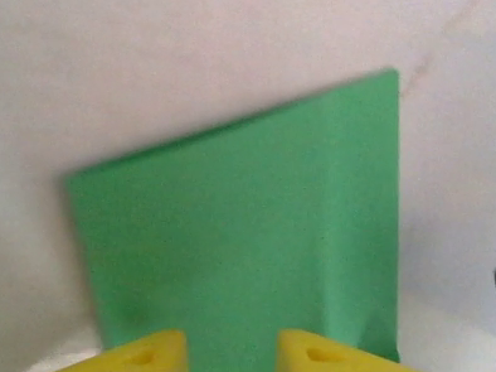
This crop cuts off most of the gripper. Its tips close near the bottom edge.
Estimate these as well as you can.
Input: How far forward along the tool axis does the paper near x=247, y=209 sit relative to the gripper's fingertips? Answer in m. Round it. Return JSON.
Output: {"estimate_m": 0.03}
